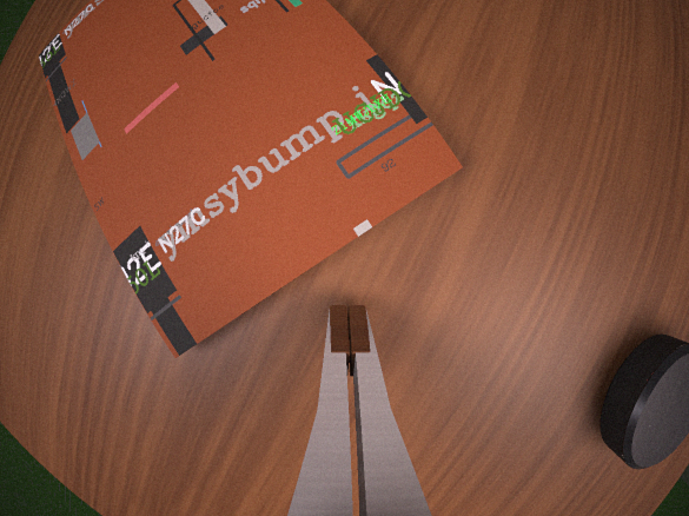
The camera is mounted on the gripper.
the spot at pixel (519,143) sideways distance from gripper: Right: 3.5 inches
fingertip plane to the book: 1.5 inches
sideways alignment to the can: Right: 6.8 inches
